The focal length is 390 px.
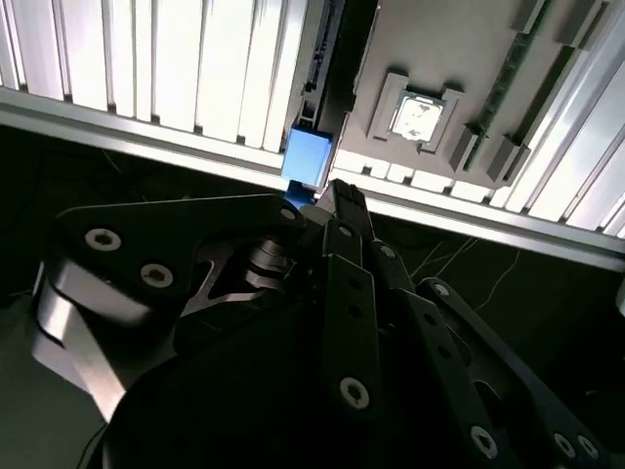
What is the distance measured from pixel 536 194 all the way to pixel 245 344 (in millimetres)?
370

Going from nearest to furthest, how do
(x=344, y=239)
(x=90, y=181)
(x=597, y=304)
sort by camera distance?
(x=344, y=239), (x=90, y=181), (x=597, y=304)

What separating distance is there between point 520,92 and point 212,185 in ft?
3.66

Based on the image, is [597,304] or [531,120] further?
[597,304]

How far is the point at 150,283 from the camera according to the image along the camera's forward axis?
71mm

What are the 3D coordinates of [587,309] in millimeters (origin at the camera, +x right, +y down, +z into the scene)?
(1077, 299, 1490)

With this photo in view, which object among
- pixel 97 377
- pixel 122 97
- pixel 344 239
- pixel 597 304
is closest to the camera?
pixel 97 377

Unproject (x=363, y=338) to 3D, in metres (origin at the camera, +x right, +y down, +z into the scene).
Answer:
(0.011, 0.022, 0.079)

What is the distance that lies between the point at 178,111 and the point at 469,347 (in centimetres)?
31.9

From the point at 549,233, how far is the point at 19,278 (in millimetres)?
1841

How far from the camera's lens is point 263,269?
0.11 meters

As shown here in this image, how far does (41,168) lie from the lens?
130.2 centimetres

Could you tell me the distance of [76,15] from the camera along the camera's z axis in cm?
30.6

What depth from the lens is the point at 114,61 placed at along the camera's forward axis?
12.71 inches

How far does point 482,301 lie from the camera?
5.017ft

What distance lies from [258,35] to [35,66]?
0.20 metres

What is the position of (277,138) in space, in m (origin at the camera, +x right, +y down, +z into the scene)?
(-0.030, -0.085, 0.349)

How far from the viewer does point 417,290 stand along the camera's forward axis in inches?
4.76

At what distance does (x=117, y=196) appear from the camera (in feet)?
4.40

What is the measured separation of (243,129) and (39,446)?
1570mm

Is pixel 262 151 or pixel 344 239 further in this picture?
pixel 262 151

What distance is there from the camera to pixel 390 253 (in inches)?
5.06
